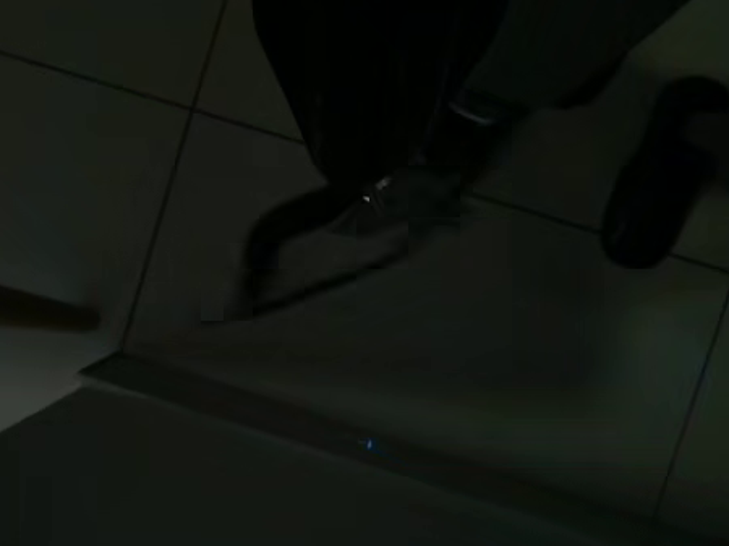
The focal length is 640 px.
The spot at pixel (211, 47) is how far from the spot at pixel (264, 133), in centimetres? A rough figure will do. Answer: 10 cm
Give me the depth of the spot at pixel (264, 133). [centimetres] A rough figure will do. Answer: 64 cm
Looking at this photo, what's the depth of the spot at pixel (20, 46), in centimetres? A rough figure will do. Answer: 63 cm
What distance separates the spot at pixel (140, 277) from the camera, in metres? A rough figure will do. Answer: 0.65 m
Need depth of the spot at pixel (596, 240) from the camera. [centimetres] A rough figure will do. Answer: 66 cm
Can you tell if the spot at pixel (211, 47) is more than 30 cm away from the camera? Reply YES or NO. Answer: YES
